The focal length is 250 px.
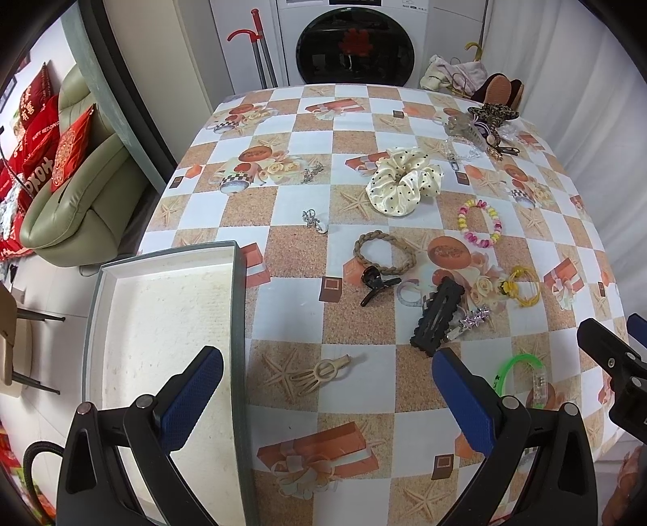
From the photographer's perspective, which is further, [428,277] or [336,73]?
[336,73]

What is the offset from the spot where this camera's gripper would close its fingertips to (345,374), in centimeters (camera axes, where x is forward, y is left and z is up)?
(7.7, -1.7, -5.1)

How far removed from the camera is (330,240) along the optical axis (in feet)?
0.867

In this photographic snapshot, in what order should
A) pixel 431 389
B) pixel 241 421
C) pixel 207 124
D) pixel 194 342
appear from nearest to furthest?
pixel 241 421
pixel 431 389
pixel 194 342
pixel 207 124

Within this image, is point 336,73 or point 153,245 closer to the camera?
point 153,245

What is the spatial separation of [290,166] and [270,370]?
260 millimetres

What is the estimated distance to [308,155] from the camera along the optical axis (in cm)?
32.6

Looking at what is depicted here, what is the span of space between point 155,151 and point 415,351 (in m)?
1.129

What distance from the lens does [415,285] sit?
0.238 metres

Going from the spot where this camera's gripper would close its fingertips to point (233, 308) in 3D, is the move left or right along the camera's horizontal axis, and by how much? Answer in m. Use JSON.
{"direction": "left", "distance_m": 0.079}

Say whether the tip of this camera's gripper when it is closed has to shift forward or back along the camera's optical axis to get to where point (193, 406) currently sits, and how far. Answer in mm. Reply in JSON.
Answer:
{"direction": "back", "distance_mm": 53}

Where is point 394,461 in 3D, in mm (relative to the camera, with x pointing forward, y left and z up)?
(170, -60, -162)

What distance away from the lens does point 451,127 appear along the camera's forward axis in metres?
0.343

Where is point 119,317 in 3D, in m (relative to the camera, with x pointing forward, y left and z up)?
(0.232, 0.262, -0.052)

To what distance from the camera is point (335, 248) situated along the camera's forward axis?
0.854ft

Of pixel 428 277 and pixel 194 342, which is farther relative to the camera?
pixel 428 277

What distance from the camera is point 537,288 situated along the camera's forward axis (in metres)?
0.226

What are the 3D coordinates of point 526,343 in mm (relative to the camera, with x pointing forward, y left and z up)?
(201, -220, -73)

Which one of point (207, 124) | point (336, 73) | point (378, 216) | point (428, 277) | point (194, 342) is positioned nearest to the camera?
point (194, 342)

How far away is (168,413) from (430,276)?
244mm

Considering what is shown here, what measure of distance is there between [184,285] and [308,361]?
0.526 ft

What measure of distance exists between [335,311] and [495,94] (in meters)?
0.903

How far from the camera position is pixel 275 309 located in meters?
0.236

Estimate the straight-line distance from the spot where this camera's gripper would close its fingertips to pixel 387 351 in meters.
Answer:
0.105

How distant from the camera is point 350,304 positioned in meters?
0.234

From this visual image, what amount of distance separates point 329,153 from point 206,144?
23.0 cm

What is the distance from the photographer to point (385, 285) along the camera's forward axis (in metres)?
0.227
